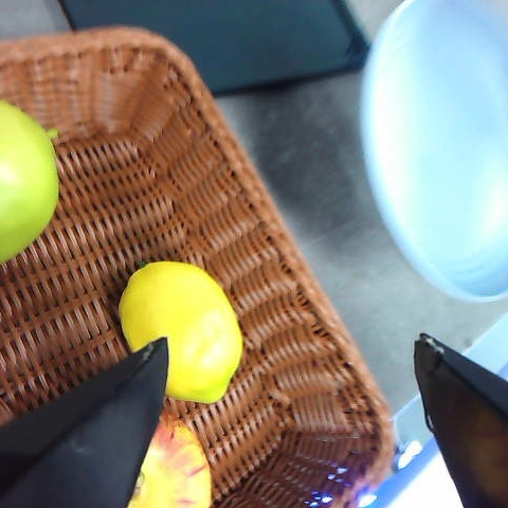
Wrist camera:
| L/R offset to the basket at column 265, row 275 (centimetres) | 2 left |
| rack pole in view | NO |
